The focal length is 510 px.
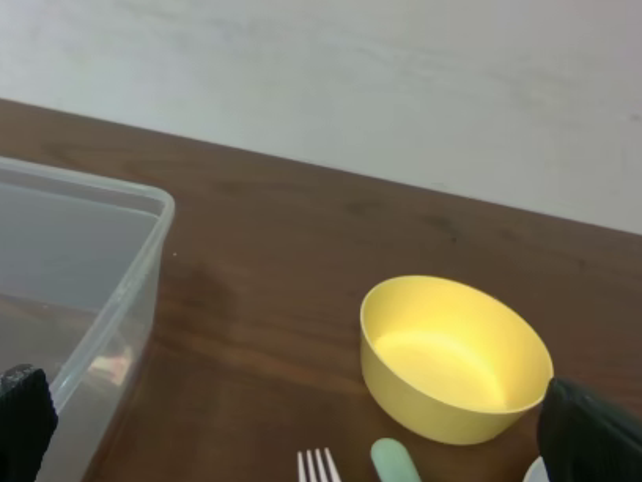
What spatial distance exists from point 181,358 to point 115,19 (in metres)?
0.409

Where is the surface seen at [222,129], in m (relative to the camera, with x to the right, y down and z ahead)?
(-0.118, -0.132, 0.597)

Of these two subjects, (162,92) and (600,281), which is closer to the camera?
(600,281)

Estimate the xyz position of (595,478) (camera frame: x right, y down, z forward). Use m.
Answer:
(0.043, 0.037, 0.083)

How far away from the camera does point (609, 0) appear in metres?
0.497

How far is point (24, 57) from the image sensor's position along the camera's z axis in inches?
22.57

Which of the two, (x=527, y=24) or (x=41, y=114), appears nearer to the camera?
(x=527, y=24)

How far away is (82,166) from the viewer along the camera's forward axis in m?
0.509

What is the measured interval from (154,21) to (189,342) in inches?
14.91

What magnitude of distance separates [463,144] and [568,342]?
0.253 meters

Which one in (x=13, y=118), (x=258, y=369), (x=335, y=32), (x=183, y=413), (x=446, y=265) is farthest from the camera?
(x=13, y=118)

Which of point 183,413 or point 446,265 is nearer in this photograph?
point 183,413

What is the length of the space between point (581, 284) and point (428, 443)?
27.4 cm

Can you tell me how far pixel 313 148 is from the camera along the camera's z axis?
1.966ft

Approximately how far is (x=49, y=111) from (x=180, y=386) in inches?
18.31

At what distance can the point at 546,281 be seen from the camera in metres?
0.493

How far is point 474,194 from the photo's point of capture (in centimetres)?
61.2

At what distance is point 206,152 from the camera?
59.3 cm

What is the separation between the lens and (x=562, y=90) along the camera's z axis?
54.3 centimetres

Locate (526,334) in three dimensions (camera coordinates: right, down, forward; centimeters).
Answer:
(13.5, 6.2, 34.7)

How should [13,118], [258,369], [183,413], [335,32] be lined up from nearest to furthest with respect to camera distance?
[183,413], [258,369], [335,32], [13,118]

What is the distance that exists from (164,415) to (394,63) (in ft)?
1.371

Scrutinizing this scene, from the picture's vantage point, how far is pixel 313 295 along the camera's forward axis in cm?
40.8
